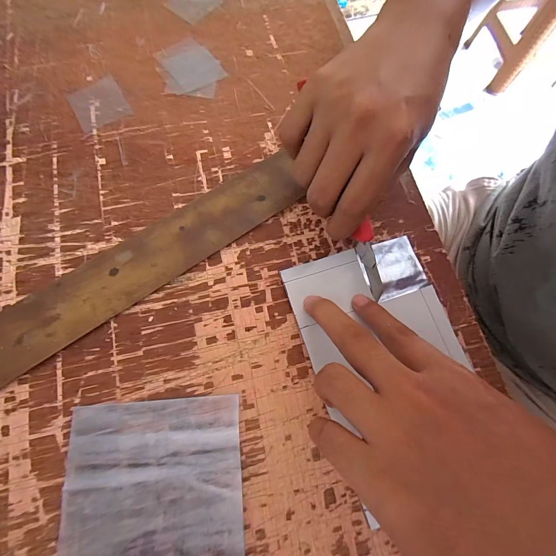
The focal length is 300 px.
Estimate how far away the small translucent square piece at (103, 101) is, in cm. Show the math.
Edges: (75, 116), (123, 93)
True size ≈ 4.8 cm
Size in pixels = √((123 - 75)² + (116 - 93)²) = 53 px
Depth = focal length × true size / size in pixels = 300 × 4.8 / 53 = 27.2 cm
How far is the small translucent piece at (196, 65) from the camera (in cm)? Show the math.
Edges: (159, 72), (226, 72)
True size ≈ 6.4 cm
Size in pixels = 226 - 159 = 67 px
Depth = focal length × true size / size in pixels = 300 × 6.4 / 67 = 28.7 cm
